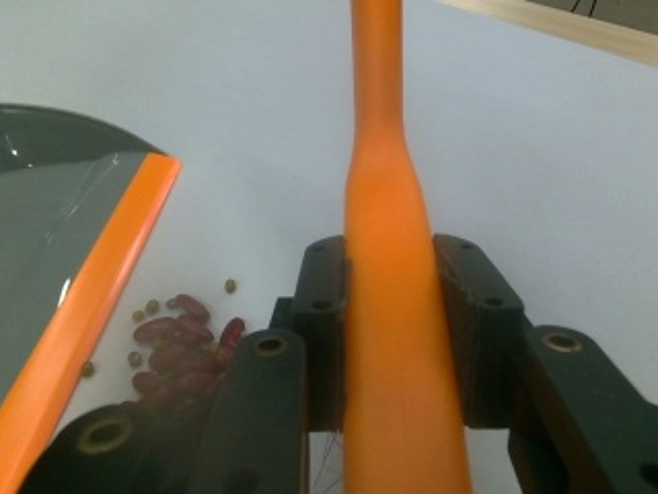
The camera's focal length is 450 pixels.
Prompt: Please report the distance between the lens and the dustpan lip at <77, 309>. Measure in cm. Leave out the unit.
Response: 17.9

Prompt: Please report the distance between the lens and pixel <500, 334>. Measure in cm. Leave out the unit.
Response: 7.5

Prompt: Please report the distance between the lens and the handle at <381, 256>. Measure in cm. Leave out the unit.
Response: 10.4

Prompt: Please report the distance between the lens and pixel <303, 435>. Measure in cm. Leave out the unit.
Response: 5.3

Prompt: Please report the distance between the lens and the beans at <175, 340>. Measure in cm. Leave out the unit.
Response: 16.7

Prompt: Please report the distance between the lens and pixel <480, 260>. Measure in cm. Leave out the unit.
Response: 9.4

